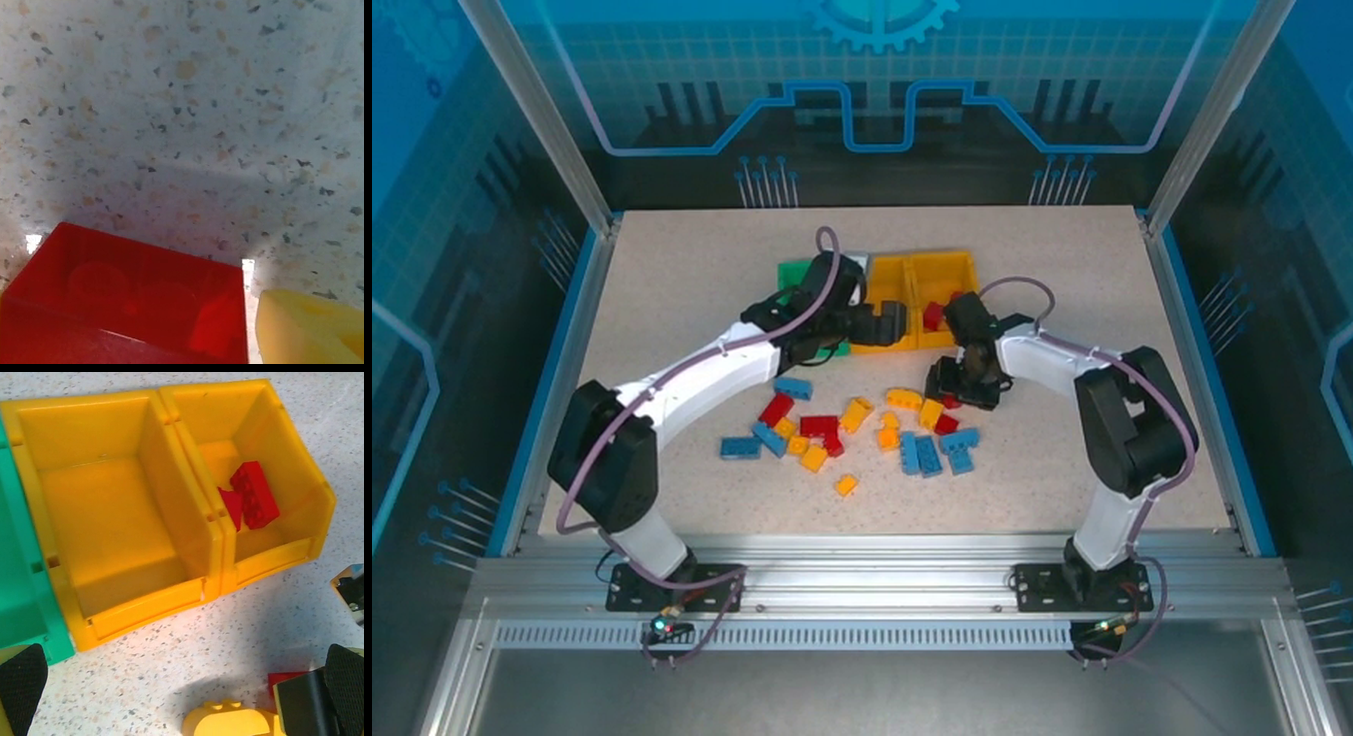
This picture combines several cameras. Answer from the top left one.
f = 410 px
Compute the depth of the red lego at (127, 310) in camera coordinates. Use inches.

Approx. 3.2 in.

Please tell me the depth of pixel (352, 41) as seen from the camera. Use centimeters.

Approx. 8.1 cm.

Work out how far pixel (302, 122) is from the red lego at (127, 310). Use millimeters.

Approx. 53 mm.

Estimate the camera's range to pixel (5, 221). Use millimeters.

Approx. 105 mm.

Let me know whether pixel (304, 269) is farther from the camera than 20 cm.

Nope.

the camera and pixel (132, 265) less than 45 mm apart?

Nope.

